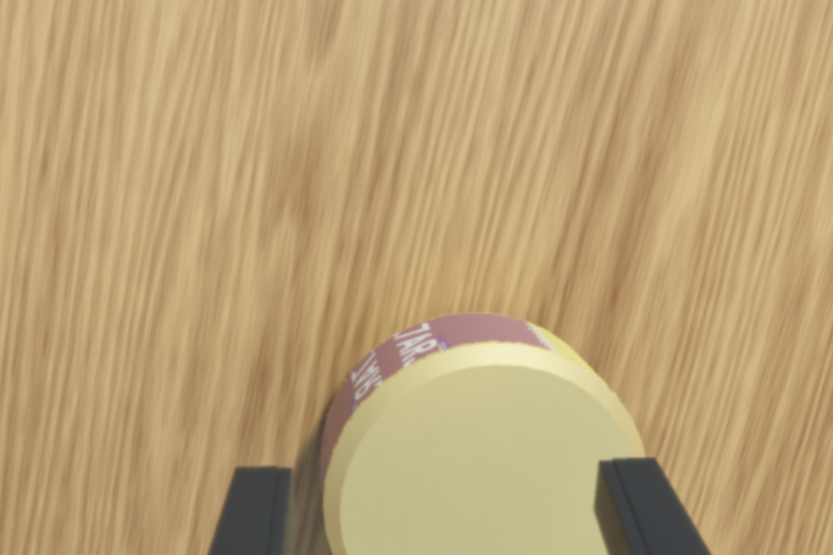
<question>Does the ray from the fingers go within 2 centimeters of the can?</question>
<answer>no</answer>
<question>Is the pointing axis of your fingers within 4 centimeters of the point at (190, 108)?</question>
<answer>no</answer>
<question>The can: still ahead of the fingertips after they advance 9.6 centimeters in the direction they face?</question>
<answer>no</answer>
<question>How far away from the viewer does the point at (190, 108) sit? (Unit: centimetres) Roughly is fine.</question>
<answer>The point at (190, 108) appears at a camera distance of 23 centimeters.</answer>
